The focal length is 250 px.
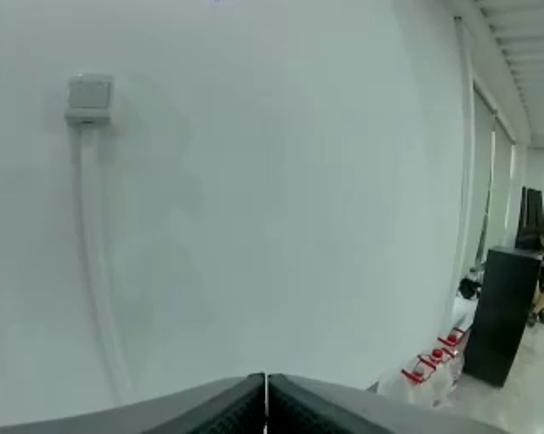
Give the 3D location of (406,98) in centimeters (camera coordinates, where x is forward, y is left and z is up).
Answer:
(97.3, -55.8, 50.7)

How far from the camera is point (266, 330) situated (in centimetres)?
68.5

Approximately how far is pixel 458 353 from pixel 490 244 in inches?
107.28

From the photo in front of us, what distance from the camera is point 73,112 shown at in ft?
1.232

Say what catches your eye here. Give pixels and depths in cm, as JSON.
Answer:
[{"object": "white wall", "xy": [228, 151], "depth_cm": 57.9}]

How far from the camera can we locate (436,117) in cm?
115.3

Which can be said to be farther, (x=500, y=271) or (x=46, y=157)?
(x=500, y=271)

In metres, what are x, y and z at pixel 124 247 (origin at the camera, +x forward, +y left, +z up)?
(0.469, 0.298, -0.056)

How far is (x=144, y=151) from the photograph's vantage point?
47.9 centimetres

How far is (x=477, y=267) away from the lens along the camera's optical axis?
2.641 meters

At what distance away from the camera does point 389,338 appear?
1.104 metres

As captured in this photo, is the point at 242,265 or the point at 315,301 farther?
the point at 315,301

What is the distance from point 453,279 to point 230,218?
5.659 ft

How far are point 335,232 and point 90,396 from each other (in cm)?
80.9

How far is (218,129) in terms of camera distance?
1.838 ft

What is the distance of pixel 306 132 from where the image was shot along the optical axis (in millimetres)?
698

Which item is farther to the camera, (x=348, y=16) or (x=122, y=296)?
(x=348, y=16)

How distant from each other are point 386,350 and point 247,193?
1074mm
